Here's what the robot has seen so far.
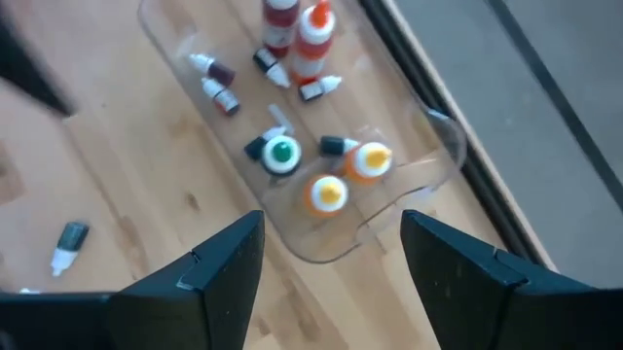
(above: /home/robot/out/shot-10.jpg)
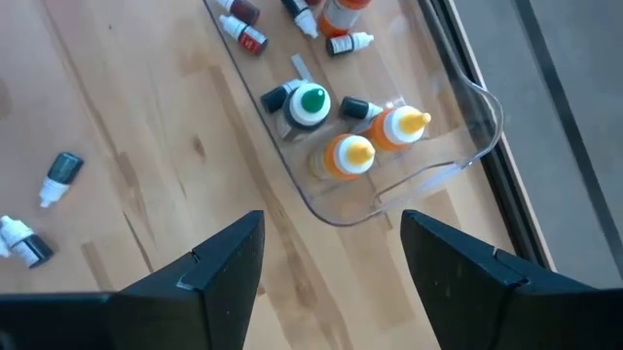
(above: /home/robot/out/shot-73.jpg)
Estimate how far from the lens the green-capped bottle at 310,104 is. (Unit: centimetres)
Looks like 22 centimeters.
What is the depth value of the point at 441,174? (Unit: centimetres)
About 35 centimeters.
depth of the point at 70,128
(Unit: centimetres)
Roughly 28 centimeters.
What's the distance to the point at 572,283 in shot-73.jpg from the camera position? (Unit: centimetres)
About 6 centimeters from the camera.
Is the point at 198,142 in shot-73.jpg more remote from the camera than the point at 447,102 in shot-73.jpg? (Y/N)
N
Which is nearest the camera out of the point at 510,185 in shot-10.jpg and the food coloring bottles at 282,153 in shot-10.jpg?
The food coloring bottles at 282,153 in shot-10.jpg, I think.
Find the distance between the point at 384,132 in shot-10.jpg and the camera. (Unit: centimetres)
Depth: 36 centimeters.
